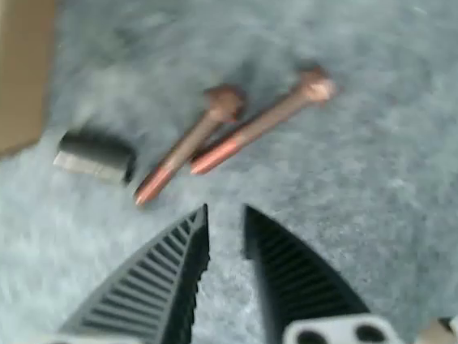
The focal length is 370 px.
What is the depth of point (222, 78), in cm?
15.6
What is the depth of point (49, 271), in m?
0.207
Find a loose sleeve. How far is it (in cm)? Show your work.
Position in the image: (96, 156)
Opposite edges: (91, 173), (105, 130)
Size in the image = sqrt((105 - 91)^2 + (173 - 130)^2) = 45 px
Actual size: about 2.1 cm
Distance = focal length * actual size / size in the image = 370 * 2.1 / 45 = 17.3 cm
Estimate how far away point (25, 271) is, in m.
0.207
